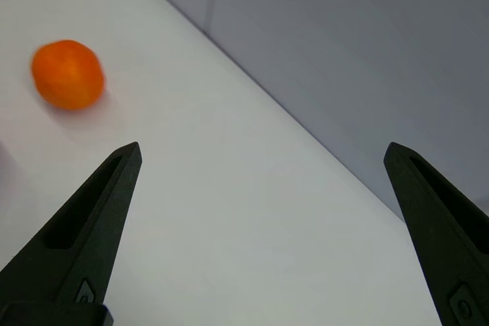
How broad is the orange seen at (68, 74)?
7.5 cm
